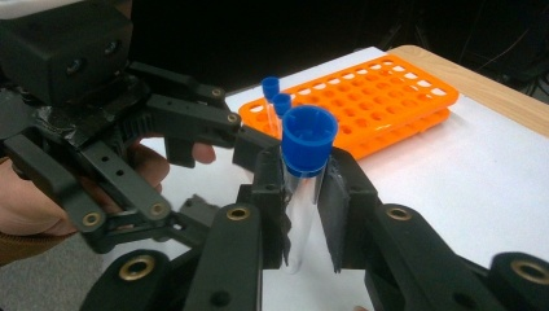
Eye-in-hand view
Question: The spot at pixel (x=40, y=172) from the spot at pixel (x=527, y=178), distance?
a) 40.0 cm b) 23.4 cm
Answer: a

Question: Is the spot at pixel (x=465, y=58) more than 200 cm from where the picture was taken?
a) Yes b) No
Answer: b

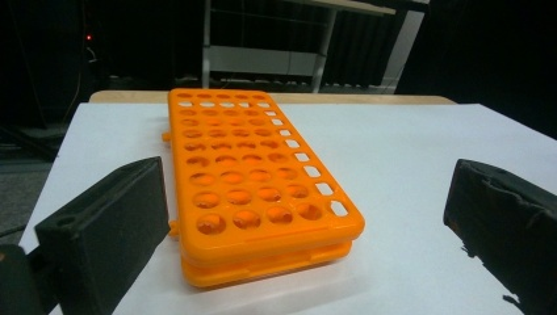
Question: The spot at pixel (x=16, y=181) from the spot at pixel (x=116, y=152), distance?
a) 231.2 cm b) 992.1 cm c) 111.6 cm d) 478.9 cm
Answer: c

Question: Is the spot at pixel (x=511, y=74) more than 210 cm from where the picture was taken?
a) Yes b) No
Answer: b

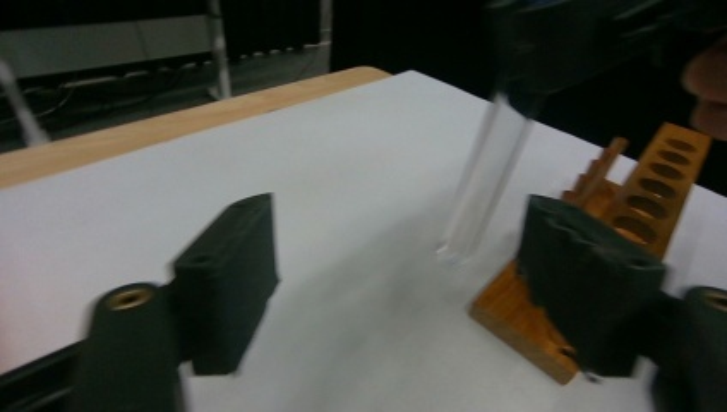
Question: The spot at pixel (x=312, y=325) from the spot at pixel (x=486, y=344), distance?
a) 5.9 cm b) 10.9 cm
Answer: b

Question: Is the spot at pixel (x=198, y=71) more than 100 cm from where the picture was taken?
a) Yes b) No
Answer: a

